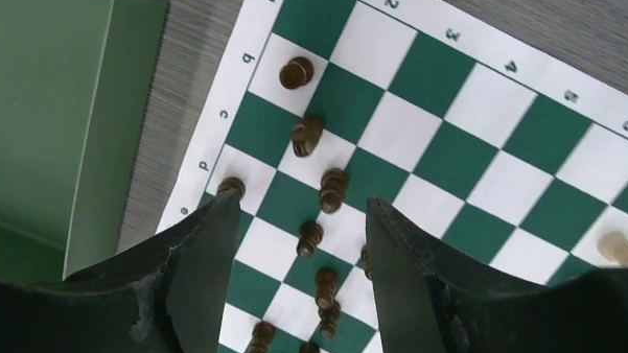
Suppose a fan blew on the green tray at 66,40 from the side that faces away from the centre of the picture. Which way would it get pushed, left or right?
1) left 2) right
Answer: 2)
Rotating the image by a full turn, which half holds the chess board at 499,147, left or right?
1) right 2) left
Answer: 1)
